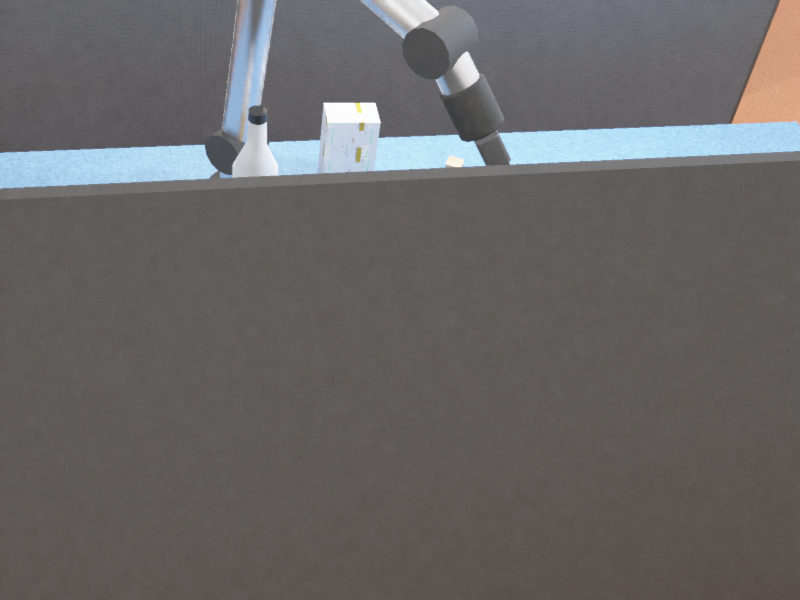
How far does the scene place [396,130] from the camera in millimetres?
2614

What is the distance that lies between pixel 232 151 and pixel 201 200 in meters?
0.70

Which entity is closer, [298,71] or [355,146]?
[355,146]

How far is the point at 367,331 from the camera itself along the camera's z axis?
1522mm

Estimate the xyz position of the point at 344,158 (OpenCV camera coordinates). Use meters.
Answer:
(-0.104, -0.265, 2.105)

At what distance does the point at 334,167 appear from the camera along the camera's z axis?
2116 millimetres

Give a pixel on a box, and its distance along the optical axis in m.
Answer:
(348, 137), 2.073 m

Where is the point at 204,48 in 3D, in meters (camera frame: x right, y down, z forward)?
(-0.408, -0.525, 2.346)

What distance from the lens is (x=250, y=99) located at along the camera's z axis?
191.9 cm

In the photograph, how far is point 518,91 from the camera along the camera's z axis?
2.62 m

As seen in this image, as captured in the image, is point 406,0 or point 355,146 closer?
point 406,0

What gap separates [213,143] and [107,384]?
64.7 centimetres

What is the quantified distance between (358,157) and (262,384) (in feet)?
2.26

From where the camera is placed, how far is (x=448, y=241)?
1438 mm

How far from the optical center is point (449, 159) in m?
2.23

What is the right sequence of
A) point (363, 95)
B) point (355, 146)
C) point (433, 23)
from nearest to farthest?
point (433, 23)
point (355, 146)
point (363, 95)

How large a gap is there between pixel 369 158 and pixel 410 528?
2.272 feet

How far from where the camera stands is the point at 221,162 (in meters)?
2.01
